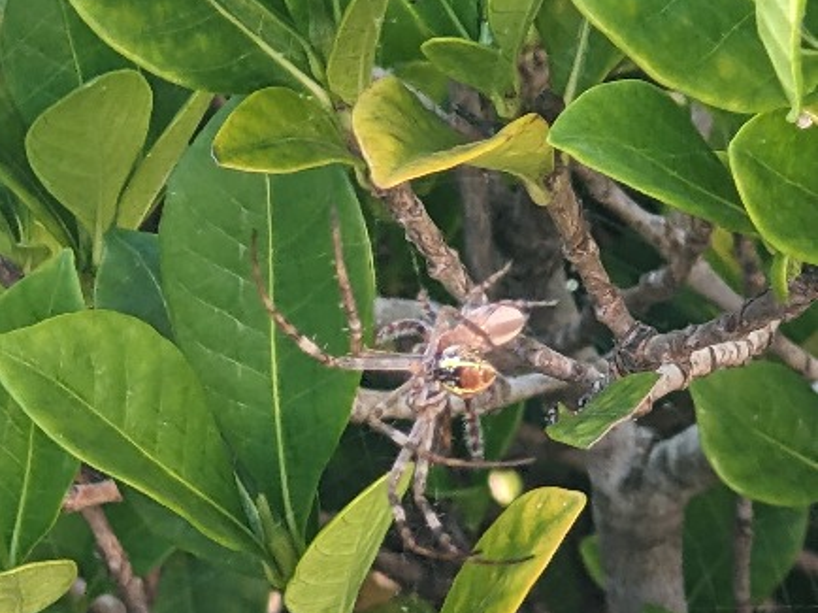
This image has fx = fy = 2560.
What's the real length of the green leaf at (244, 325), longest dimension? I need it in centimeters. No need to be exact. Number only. 8
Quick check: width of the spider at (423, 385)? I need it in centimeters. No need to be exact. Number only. 4
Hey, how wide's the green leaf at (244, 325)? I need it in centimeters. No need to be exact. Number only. 4
